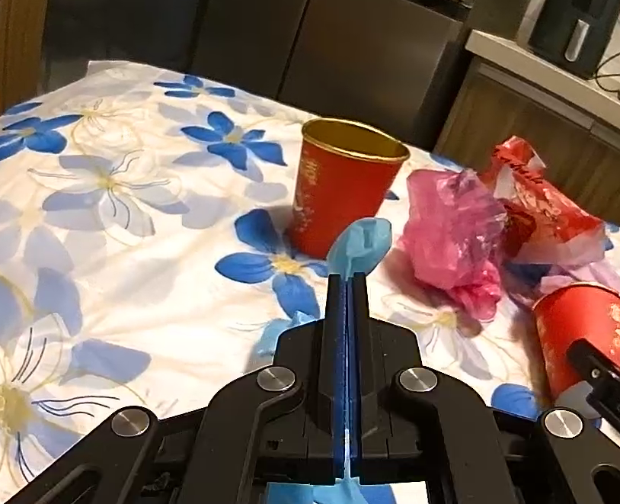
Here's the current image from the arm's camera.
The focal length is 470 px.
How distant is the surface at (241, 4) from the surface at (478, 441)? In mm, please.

around 1223 millimetres

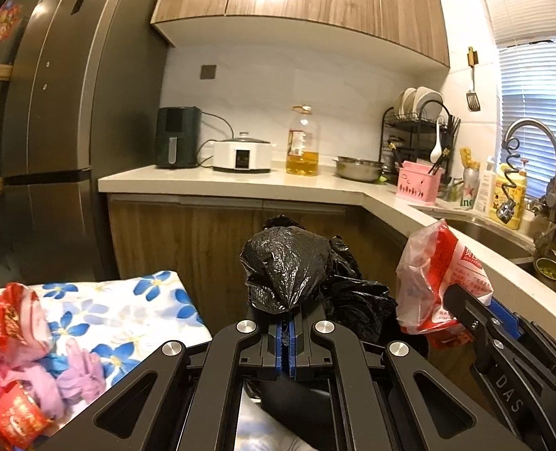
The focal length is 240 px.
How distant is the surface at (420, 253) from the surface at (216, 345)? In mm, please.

around 134 millimetres

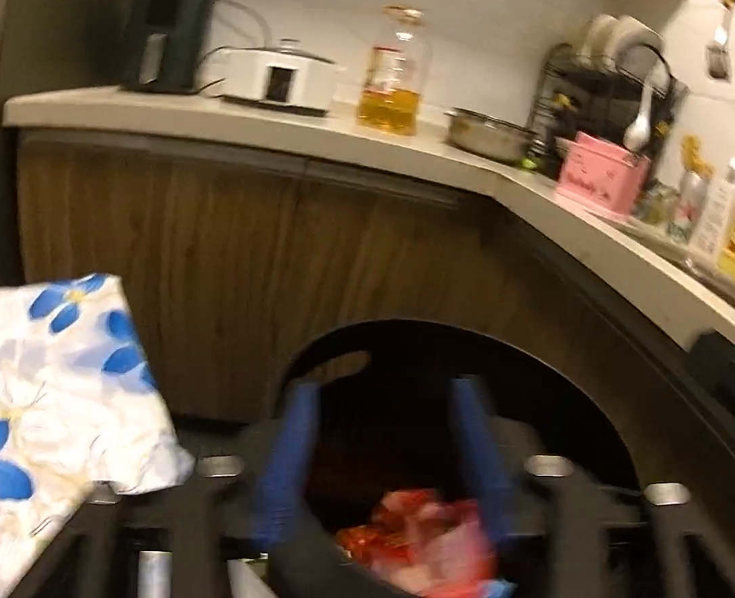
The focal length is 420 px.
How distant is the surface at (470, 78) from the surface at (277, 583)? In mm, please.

around 1301 millimetres

